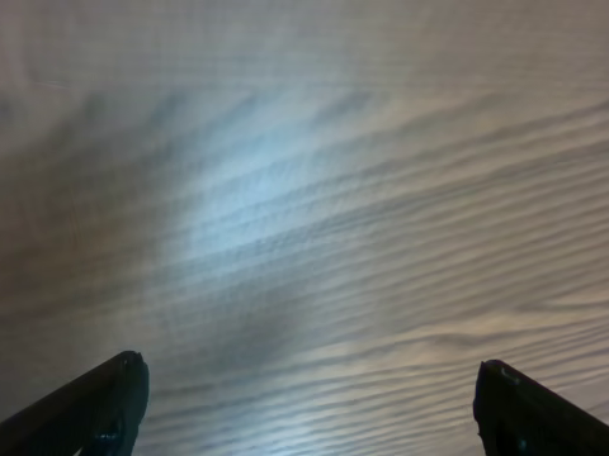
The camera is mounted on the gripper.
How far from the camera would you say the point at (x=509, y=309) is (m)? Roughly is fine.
Approx. 0.23 meters
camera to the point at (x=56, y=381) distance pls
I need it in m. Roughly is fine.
Approx. 0.16 meters
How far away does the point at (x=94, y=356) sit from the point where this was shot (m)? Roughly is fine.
Approx. 0.16 meters
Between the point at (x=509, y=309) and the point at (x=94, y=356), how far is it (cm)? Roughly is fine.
Approx. 21 centimeters
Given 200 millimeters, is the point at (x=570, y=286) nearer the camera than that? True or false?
False
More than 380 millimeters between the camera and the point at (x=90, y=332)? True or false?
False
